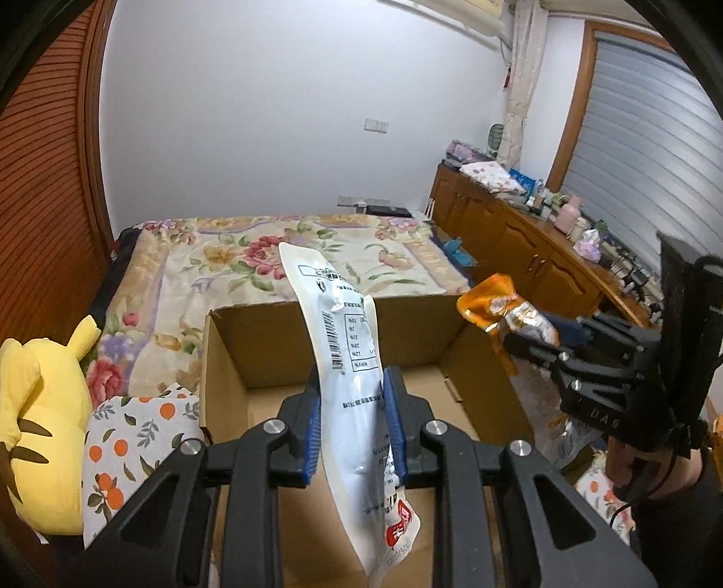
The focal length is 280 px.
1. Taking 10 ft as the threshold, is the surface at <550, 124> beyond it from the camera?
no
2. Taking 6 ft as the threshold, is the surface at <222, 285> beyond it from the camera?
no
3. Taking 6.6 ft as the threshold, is the surface at <585, 275> beyond it from the camera?
no
